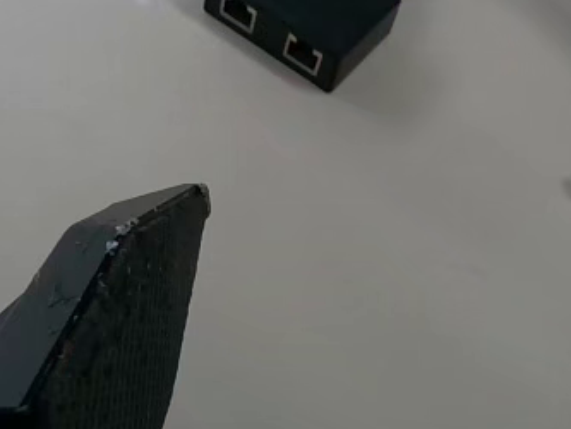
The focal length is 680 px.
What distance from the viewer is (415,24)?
0.250m

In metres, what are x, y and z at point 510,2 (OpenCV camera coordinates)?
(0.094, -0.089, 0.270)

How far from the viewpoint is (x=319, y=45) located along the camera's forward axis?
0.214 m

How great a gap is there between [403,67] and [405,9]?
31 millimetres

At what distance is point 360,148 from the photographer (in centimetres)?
21.4

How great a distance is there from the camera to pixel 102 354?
2.75 inches

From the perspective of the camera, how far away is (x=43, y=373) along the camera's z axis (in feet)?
0.203

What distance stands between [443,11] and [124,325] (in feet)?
0.719

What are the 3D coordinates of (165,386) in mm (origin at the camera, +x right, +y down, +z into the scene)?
(-14, 21, 86)

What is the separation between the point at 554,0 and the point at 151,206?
0.251m

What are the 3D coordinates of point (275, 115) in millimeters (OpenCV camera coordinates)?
(-3, -31, 216)

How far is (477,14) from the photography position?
0.261m

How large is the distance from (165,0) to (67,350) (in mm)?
190

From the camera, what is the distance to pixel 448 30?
0.828 ft

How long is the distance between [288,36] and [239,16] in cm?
2.0

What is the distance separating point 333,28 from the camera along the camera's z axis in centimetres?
22.0

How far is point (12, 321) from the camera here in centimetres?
6.6
